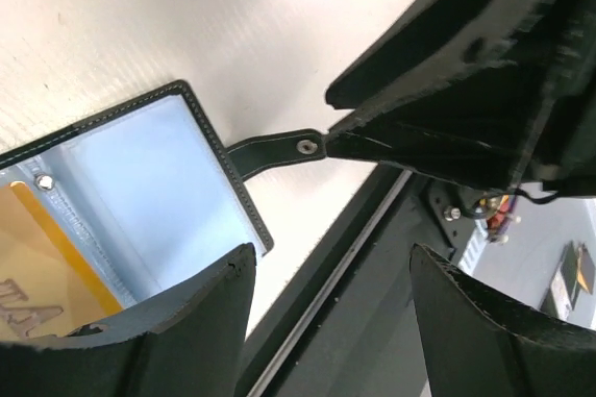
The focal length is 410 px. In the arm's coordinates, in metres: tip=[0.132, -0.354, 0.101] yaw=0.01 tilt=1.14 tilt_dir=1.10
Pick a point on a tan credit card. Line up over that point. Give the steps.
Tan credit card: at (52, 293)
Where the gripper would land: (213, 244)
Gap right in the image ~ -0.072 m
Gap up in the image ~ -0.016 m
Image right, in the arm's axes = (cos(yaw), sin(yaw)) = (cos(0.01), sin(0.01)) = (1.000, 0.010)
Image up, in the arm's axes = (-sin(yaw), cos(yaw)) = (-0.010, 1.000)
Move = gap right * image right + gap up * image up = -0.072 * (1.000, 0.010) + (-0.016) * (-0.010, 1.000) = (-0.072, -0.017) m
Target = tip + move = (0.132, -0.354) + (-0.072, -0.017) = (0.060, -0.371) m
Length of the move = sqrt((-0.072)**2 + (-0.017)**2) = 0.074 m
Lined up before moving (within 0.02 m)? 0.074 >= 0.02, so no
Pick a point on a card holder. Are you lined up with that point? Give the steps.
Card holder: at (138, 183)
Where the gripper would land: (213, 244)
Gap right in the image ~ -0.043 m
Gap up in the image ~ 0.027 m
Image right, in the arm's axes = (cos(yaw), sin(yaw)) = (cos(0.01), sin(0.01)) = (1.000, 0.010)
Image up, in the arm's axes = (-sin(yaw), cos(yaw)) = (-0.010, 1.000)
Move = gap right * image right + gap up * image up = -0.043 * (1.000, 0.010) + 0.027 * (-0.010, 1.000) = (-0.043, 0.027) m
Target = tip + move = (0.132, -0.354) + (-0.043, 0.027) = (0.089, -0.327) m
Length of the move = sqrt((-0.043)**2 + 0.027**2) = 0.051 m
Lined up (within 0.02 m)? 0.051 >= 0.02, so no
